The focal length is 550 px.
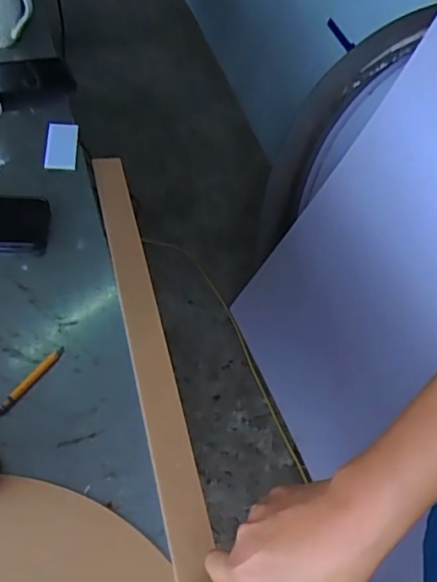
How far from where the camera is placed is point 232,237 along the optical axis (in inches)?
72.63

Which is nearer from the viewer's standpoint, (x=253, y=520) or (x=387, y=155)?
(x=253, y=520)

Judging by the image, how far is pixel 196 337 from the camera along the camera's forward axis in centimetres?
147.1

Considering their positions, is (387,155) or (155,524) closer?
(155,524)

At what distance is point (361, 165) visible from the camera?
1.170m

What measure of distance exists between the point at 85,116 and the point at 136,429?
162.6cm

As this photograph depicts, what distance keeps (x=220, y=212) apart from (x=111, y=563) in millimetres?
1507

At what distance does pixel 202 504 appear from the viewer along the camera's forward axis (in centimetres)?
48.3

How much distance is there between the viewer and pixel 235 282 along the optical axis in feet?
5.139

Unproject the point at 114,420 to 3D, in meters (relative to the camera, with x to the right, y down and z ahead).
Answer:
(-0.101, 0.126, 0.530)

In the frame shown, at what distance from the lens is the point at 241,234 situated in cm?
185.6

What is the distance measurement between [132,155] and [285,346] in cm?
91.2

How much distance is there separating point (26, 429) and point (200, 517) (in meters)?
0.183

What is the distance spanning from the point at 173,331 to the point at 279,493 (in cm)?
106.9

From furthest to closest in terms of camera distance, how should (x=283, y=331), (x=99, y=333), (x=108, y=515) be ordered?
(x=283, y=331) > (x=99, y=333) > (x=108, y=515)

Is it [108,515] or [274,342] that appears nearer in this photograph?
[108,515]

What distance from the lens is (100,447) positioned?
1.681 feet

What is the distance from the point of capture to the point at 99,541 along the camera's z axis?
0.460 m

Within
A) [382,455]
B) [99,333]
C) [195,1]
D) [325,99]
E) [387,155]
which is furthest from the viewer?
[195,1]

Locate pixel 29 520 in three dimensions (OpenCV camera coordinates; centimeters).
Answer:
(-16.3, 19.7, 46.2)

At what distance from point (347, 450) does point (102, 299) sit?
0.788 meters

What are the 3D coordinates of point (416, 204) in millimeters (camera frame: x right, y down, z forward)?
(380, -164, 1079)

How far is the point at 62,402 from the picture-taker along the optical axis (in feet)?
1.755
